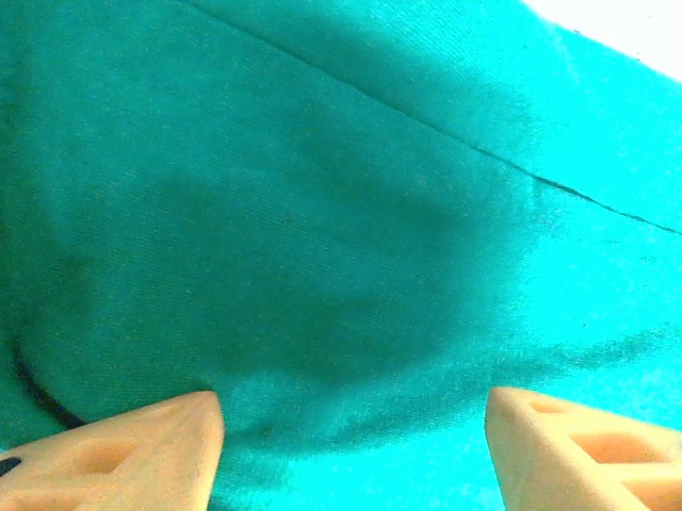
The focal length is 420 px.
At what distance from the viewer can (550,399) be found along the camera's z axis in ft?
0.268

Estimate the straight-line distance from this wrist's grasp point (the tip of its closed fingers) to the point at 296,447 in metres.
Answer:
0.018

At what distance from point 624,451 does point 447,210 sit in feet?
0.187

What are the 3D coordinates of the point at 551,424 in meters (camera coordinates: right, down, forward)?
(0.036, 0.029, 0.072)

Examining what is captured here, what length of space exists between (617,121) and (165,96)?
0.109 meters

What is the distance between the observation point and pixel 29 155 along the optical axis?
3.11 inches

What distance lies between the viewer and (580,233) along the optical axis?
0.349 feet

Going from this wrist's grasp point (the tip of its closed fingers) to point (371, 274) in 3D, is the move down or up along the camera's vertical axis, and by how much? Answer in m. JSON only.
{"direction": "up", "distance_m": 0.030}

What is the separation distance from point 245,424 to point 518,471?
5.8 cm

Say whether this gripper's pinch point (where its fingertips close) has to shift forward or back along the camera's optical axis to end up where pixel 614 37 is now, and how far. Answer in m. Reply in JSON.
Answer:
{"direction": "forward", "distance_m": 0.019}

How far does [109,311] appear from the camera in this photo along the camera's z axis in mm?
86

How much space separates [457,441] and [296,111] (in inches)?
3.57

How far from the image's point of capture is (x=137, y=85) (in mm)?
83

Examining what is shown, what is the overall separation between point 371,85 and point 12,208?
0.252 ft

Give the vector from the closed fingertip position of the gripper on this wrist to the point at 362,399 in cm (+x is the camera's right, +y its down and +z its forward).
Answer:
(0.3, 0.1, 0.7)

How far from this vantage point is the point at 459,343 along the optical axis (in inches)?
4.06

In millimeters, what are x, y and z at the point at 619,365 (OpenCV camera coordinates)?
(77, 31, 115)

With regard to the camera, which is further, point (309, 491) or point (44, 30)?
point (309, 491)

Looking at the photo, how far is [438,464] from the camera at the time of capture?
0.108m

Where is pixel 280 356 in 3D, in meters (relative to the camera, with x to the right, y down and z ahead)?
(-0.015, 0.023, 0.096)

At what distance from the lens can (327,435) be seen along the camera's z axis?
10.0cm

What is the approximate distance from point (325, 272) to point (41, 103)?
65 mm

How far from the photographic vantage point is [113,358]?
87 mm

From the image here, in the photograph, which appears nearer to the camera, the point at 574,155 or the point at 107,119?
the point at 107,119
